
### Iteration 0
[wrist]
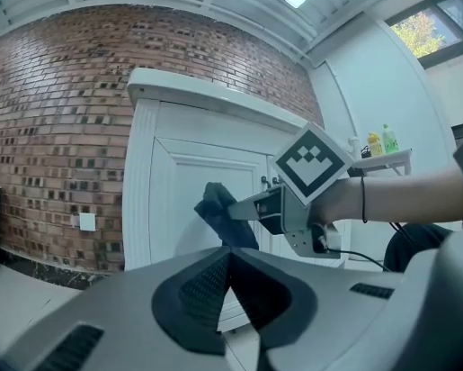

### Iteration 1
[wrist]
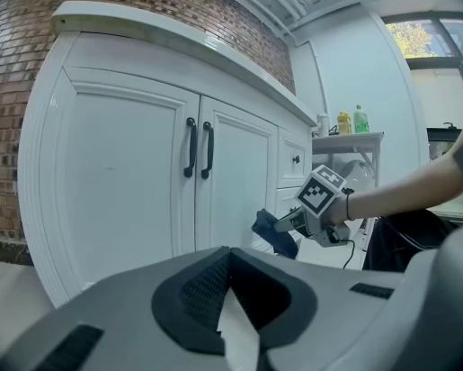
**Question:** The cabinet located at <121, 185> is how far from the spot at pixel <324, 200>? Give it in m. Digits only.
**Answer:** 0.359

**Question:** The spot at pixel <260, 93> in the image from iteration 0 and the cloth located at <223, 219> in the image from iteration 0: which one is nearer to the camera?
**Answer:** cloth located at <223, 219> in the image from iteration 0

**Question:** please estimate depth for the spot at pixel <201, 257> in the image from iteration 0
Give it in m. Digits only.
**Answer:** 0.088

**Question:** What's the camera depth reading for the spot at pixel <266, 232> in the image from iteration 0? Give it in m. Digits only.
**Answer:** 0.361

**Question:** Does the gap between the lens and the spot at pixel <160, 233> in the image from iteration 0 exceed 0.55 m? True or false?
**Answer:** False

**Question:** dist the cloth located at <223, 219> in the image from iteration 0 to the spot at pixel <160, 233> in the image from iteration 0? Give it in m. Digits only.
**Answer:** 0.137

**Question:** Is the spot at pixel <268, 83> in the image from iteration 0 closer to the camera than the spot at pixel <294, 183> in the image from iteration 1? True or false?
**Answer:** False

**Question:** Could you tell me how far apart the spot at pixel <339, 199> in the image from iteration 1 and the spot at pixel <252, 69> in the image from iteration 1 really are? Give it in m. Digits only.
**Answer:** 0.392

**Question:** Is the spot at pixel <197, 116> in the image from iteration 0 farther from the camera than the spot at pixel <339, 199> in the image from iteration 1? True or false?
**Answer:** True

